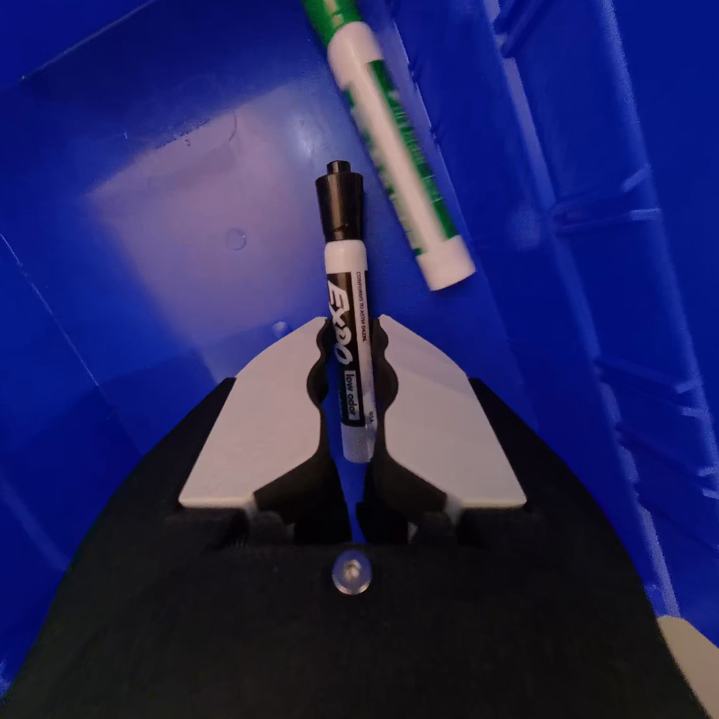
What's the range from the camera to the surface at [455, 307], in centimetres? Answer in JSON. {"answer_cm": 14.2}
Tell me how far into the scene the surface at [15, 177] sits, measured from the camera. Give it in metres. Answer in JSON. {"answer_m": 0.128}
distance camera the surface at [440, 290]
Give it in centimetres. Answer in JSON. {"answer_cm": 14.1}
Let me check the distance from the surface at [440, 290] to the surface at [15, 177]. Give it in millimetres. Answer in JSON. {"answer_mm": 183}
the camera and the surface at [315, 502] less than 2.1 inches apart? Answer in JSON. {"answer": false}
